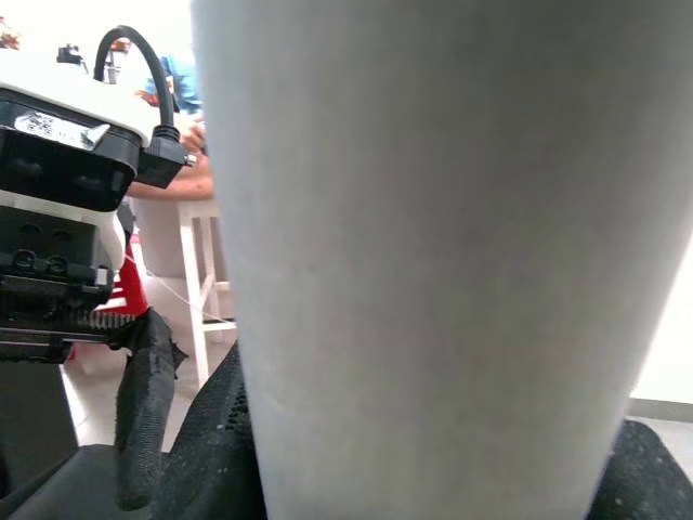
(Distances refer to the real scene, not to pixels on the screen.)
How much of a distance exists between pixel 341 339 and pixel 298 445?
0.066ft

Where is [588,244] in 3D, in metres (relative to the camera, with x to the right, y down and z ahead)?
(0.024, -0.001, 0.043)

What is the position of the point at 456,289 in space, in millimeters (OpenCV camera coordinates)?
(11, 4, 45)

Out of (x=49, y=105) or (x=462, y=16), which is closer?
(x=462, y=16)

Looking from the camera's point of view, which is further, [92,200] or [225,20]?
[92,200]

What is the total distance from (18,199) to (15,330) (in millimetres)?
53

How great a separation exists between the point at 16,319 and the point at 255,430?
0.500 feet

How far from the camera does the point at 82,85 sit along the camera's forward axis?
5.84 inches

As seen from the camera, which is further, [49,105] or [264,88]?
[49,105]

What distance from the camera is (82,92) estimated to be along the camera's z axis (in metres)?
0.145

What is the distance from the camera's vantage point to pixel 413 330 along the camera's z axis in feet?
0.157

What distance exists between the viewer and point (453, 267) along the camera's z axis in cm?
4.4

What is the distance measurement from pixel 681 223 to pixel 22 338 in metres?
0.206

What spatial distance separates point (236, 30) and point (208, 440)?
0.053 meters

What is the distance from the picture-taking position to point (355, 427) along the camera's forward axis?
0.186 feet

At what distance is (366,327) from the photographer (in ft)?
0.163

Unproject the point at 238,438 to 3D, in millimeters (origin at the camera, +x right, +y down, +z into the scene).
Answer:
(-16, 27, 64)

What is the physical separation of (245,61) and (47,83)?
0.437 ft

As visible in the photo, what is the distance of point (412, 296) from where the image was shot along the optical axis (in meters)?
0.046

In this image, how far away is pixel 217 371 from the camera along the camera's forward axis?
0.257ft

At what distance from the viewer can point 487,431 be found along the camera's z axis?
0.054 meters
